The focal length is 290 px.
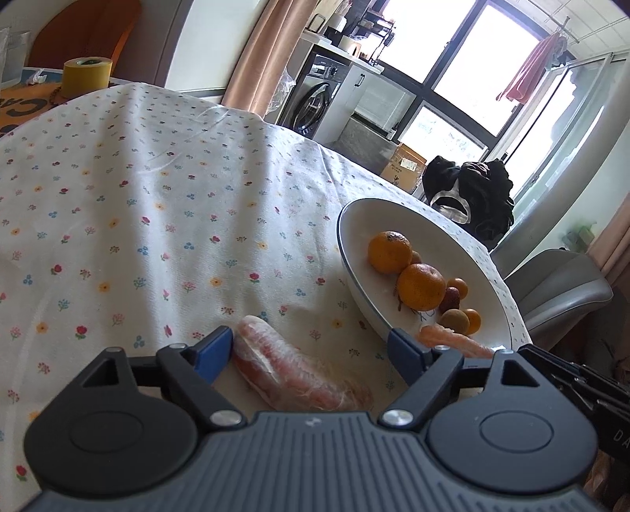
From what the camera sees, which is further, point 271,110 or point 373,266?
point 271,110

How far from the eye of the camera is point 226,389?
13.7 centimetres

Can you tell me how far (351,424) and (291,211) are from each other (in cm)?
23.8

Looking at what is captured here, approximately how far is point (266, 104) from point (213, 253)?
3.885 ft

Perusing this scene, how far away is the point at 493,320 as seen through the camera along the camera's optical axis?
0.260 meters

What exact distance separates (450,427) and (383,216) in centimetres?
25.9

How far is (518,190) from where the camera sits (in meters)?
1.272

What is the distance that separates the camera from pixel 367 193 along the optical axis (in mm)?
396

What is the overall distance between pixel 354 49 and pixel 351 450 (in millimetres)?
2163

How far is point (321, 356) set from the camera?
0.180m

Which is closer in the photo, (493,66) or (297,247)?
(297,247)

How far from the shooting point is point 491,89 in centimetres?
187.6

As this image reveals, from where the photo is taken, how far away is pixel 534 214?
100.9 cm

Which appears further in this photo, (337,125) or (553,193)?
(337,125)

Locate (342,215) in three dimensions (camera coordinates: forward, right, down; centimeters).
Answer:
(23.4, 2.5, -3.8)

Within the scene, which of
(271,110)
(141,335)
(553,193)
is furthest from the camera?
(271,110)

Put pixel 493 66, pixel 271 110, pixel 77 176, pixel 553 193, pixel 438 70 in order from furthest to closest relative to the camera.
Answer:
pixel 438 70 > pixel 493 66 > pixel 271 110 > pixel 553 193 > pixel 77 176

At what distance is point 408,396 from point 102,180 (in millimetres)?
251

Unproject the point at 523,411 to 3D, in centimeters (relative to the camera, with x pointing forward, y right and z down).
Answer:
(5.0, 5.2, 3.6)

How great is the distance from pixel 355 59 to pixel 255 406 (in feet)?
7.073

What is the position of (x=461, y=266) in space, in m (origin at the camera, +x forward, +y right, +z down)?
(0.306, 0.172, 0.004)

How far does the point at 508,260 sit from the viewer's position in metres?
1.126

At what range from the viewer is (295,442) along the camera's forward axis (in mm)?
52
